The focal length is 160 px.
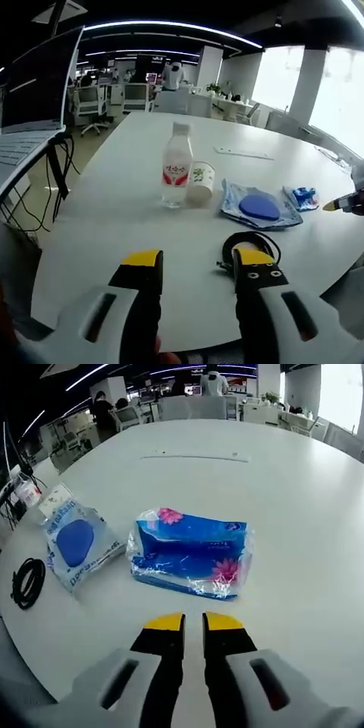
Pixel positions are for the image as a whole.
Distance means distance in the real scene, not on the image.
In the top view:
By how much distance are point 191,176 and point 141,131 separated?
18.04 inches

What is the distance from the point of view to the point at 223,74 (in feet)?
18.177

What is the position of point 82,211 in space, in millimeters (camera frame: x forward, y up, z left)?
(287, -61, 212)

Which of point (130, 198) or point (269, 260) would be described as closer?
point (269, 260)

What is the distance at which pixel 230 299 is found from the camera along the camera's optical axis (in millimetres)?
184

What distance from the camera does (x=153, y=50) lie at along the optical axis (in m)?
4.481

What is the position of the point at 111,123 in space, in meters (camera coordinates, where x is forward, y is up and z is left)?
(3.057, 1.228, 1.534)

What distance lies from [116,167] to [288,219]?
1.558ft

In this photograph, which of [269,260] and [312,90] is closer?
[269,260]

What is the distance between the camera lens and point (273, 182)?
47.7cm

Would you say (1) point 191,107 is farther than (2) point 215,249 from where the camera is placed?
Yes

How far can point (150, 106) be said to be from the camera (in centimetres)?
250.2

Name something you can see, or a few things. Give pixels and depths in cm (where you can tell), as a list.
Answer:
- paper cup [202,182]: 33.2 cm
- coiled black cable [253,242]
- blue wipes pack [259,205]: 35.5 cm
- clear water bottle [177,165]

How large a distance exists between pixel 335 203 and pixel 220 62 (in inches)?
255.79

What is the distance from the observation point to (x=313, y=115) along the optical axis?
2.069 metres

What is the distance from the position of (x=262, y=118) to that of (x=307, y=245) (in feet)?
13.329

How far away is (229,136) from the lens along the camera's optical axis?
0.795 m

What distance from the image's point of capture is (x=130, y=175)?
41.4 centimetres
